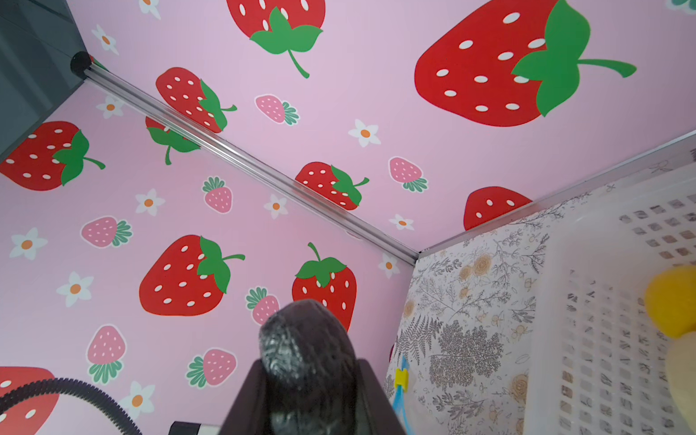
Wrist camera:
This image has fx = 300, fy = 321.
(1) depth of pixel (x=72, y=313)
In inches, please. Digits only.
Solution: 21.4
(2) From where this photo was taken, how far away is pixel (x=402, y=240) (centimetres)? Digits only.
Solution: 82.7
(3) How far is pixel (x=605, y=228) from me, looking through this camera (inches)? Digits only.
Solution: 11.5
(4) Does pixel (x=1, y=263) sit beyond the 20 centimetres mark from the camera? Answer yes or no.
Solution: yes
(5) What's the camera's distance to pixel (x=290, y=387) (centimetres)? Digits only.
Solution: 8.0
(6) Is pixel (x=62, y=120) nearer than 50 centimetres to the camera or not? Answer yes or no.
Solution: no
